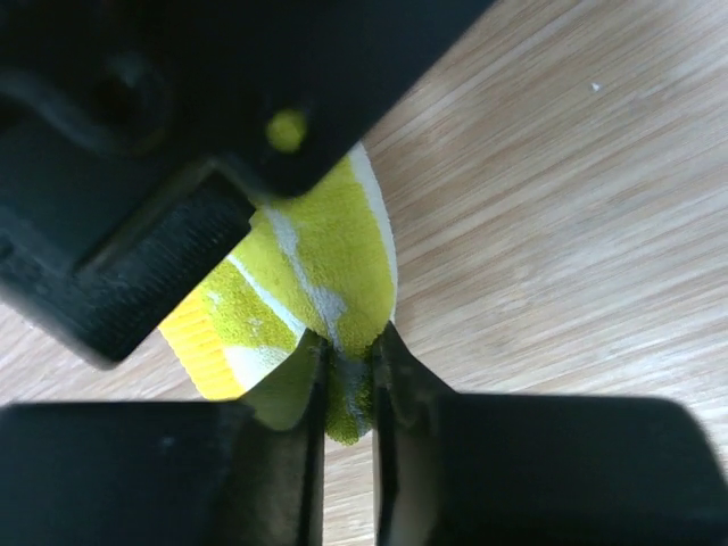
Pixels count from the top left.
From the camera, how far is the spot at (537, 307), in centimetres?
Estimated at 15cm.
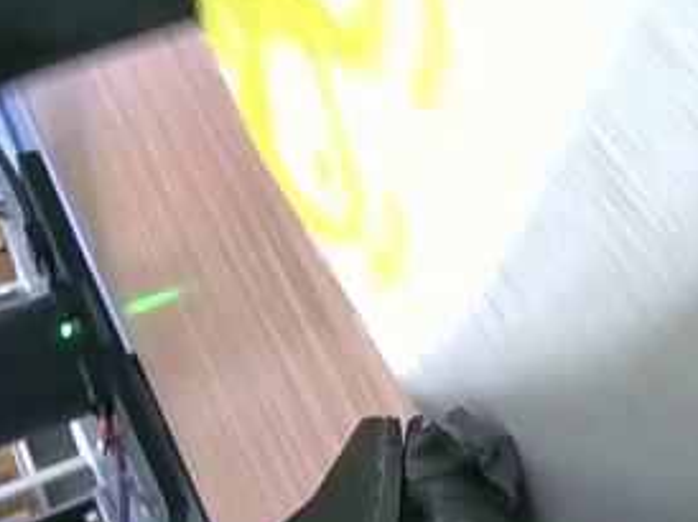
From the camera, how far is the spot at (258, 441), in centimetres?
Estimated at 26cm.
